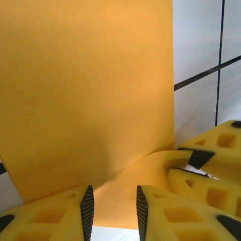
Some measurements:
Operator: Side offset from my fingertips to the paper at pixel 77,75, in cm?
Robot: Around 1.5 cm to the left.
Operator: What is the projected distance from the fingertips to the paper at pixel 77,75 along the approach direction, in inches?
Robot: About 0.3 in along the axis.
